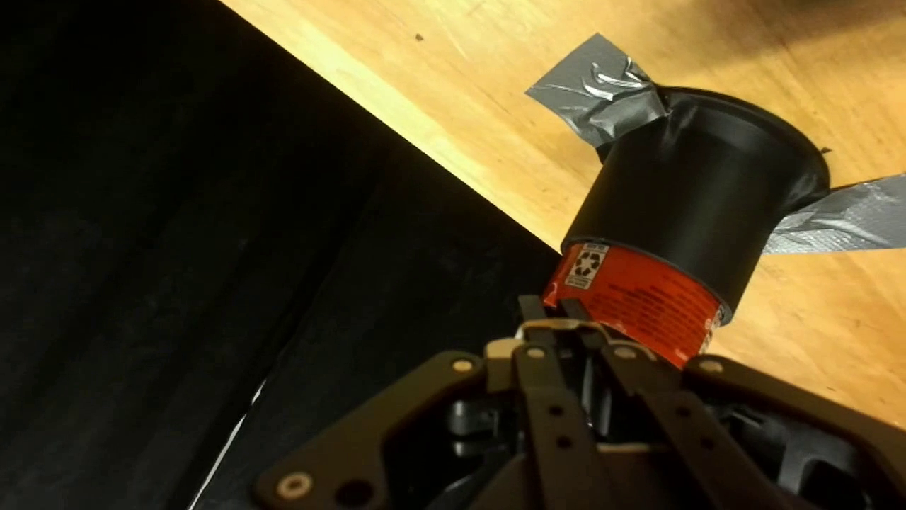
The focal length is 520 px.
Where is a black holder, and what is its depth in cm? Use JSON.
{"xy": [686, 184], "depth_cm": 20.6}
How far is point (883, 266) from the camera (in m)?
0.253
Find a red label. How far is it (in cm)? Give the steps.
Location: (636, 300)
Edges: (560, 263), (711, 333)
Apparent span = √((711 − 560)² + (333 − 263)²) = 166 px
True span ≈ 6.4 cm
Depth = focal length × true span / apparent span = 520 × 6.4 / 166 = 20.0 cm
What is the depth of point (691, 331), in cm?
19.6
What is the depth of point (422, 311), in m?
0.728
